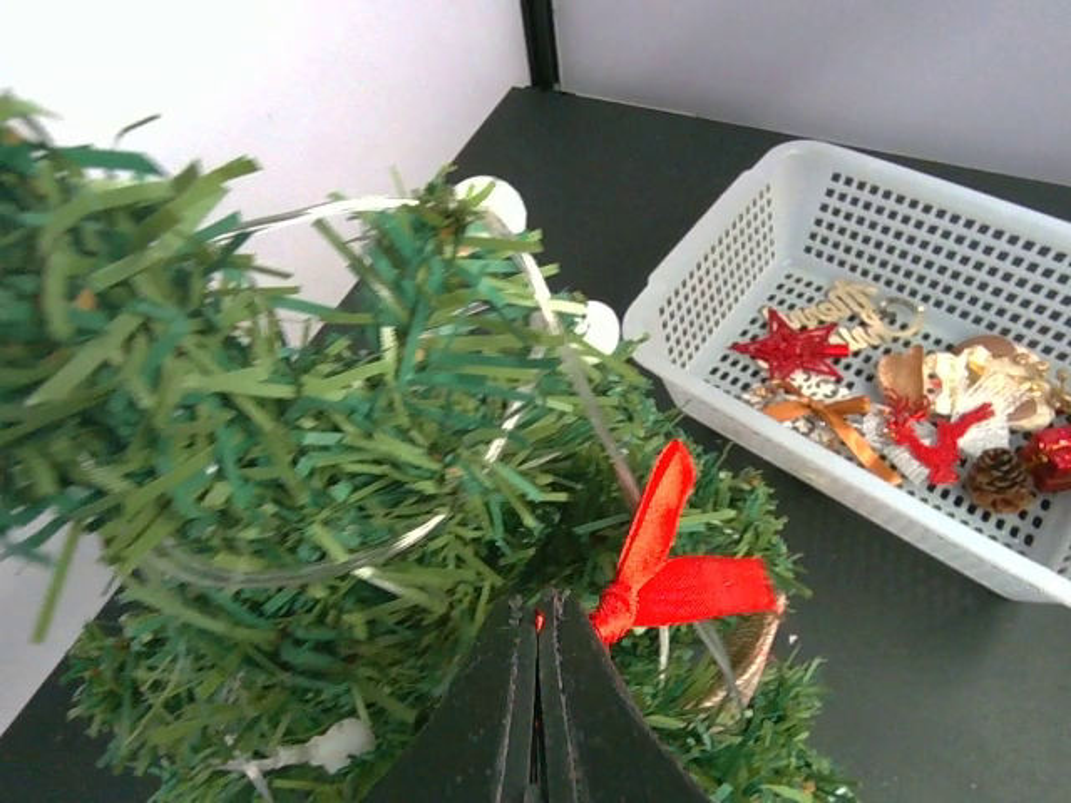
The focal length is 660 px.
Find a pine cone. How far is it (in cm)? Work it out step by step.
Position in the image: (998, 484)
Endpoints: (983, 452), (1013, 512)
Size in the image = sqrt((1013 - 983)**2 + (512 - 452)**2) = 67 px
Actual size ~ 4.7 cm
Depth = focal length * actual size / size in the image = 660 * 4.7 / 67 = 46.3 cm
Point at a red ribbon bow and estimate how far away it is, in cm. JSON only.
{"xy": [660, 589], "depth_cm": 11.5}
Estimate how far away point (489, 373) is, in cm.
10.6
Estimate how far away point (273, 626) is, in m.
0.11
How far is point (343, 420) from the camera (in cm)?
9.7
